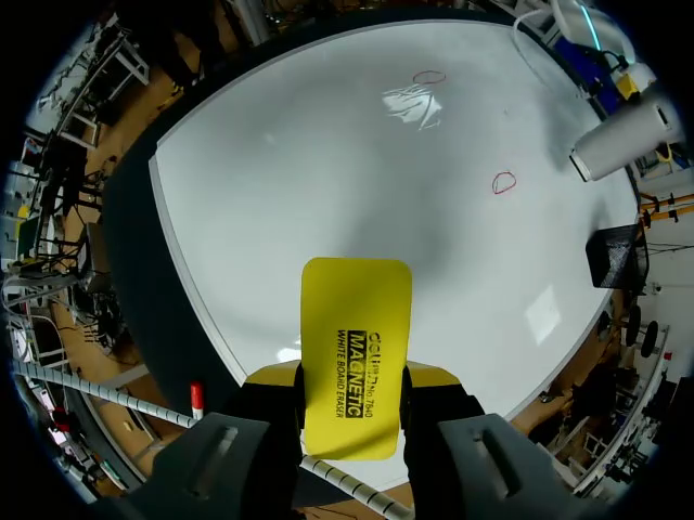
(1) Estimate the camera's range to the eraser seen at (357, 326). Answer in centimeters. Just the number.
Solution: 8.9
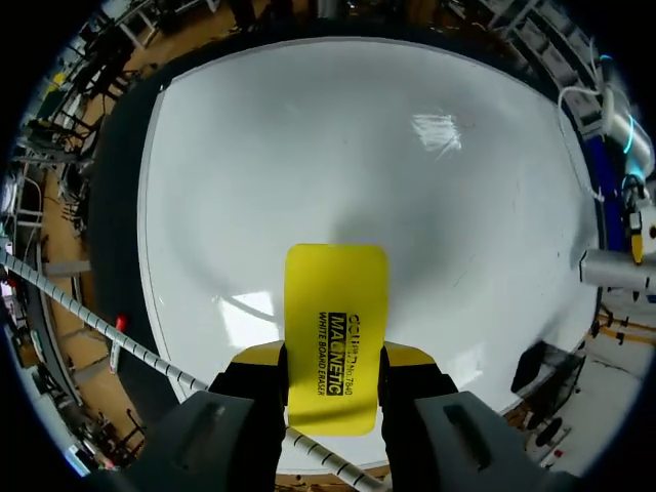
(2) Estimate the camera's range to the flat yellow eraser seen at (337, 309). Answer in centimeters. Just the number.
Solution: 9.0
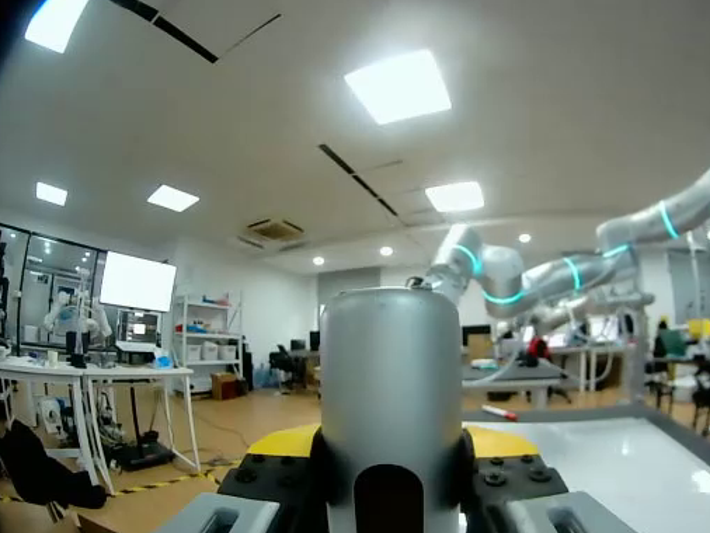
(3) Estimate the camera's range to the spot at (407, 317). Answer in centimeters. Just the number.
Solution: 8.4
